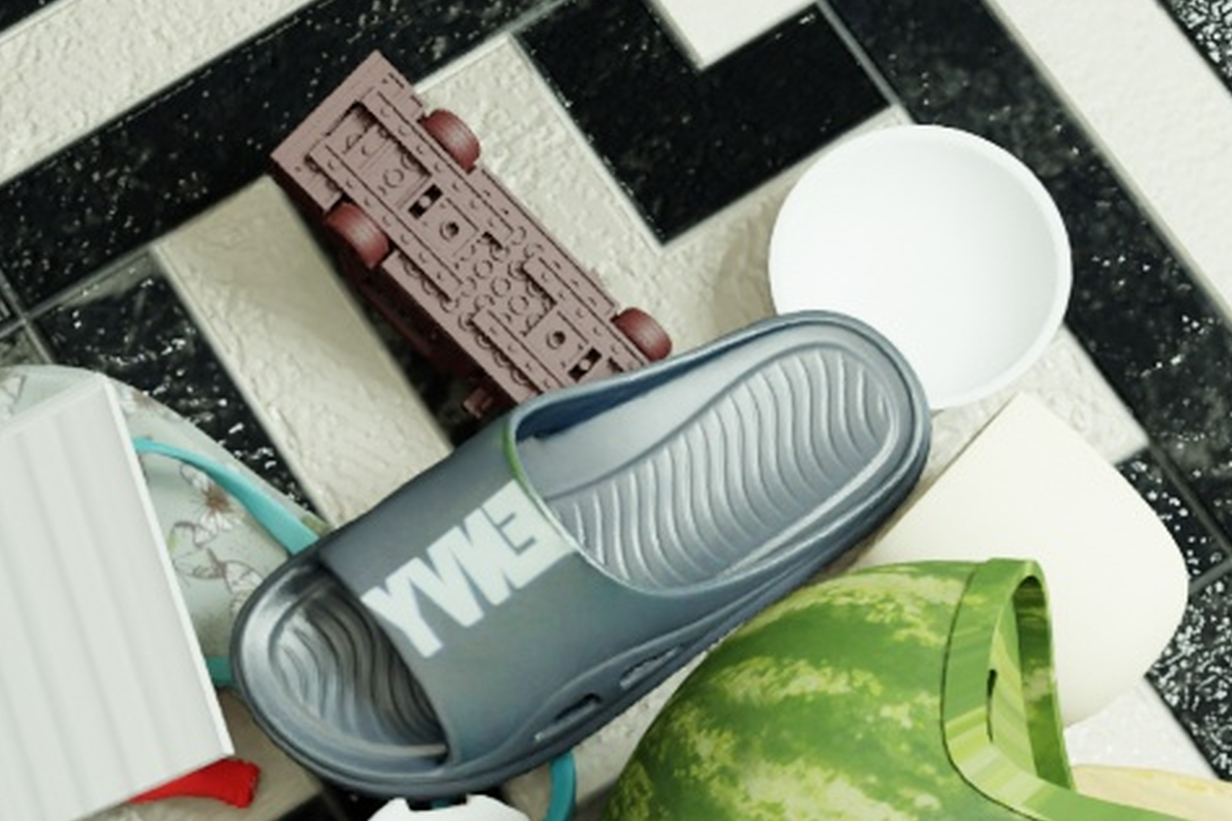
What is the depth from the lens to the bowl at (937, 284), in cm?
90.1
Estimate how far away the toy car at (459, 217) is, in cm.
89.2
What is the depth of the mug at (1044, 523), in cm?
84.6
